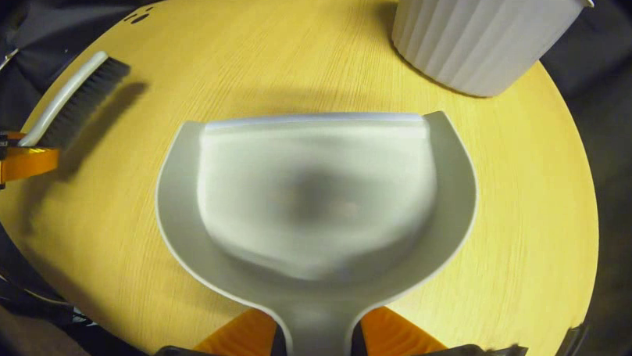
(1) Tell me the distance from the camera to the round yellow wood-grain desktop at (521, 213). Measure in millimetres. Answer in JSON.
Solution: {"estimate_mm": 178}
(2) Which object has the greater depth, the surface at (169, 44) or the pale grey plastic dustpan at (318, 202)? Answer in JSON.
Solution: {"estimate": "surface at (169, 44)"}
(3) The surface at (115, 132) is how far from the camera in millimetres? Answer in JSON.
Solution: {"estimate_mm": 223}
(4) distance camera the surface at (194, 286)
Measure in millimetres. Answer in JSON.
Solution: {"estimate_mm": 160}
